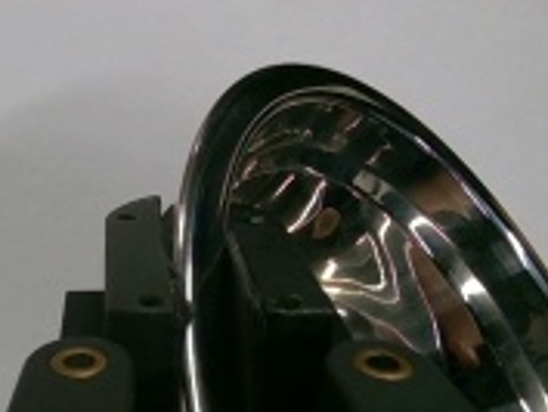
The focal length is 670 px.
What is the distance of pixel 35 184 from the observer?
0.583 ft

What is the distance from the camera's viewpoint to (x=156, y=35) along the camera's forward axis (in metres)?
0.23

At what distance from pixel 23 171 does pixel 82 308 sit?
10.2cm

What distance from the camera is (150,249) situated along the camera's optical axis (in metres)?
0.09

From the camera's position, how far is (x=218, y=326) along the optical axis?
9.1 cm

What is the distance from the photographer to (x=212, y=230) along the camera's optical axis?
0.10 meters

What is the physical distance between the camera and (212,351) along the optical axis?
0.09 m

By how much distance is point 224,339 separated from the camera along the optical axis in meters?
0.09

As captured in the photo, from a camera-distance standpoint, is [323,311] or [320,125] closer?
[323,311]

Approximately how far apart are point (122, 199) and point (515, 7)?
24.3 cm

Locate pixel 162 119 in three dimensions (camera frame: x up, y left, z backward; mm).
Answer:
(27, 35, -211)

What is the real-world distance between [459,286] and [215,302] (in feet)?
0.34

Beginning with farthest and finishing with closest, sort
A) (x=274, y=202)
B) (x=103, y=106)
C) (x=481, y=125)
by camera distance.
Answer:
(x=481, y=125) > (x=103, y=106) > (x=274, y=202)

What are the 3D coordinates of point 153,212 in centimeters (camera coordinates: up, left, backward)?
(-0.1, 2.1, -11.3)

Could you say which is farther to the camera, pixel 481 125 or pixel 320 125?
pixel 481 125

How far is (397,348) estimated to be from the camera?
3.11 inches

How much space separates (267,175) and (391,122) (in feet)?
0.12

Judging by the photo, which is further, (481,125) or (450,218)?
(481,125)

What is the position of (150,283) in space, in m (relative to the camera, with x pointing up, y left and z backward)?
(-0.010, 0.016, -0.085)

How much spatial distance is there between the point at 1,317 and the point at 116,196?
0.164 feet

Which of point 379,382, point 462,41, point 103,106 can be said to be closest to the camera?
point 379,382

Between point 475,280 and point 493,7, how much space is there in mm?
201

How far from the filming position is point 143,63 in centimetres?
21.8
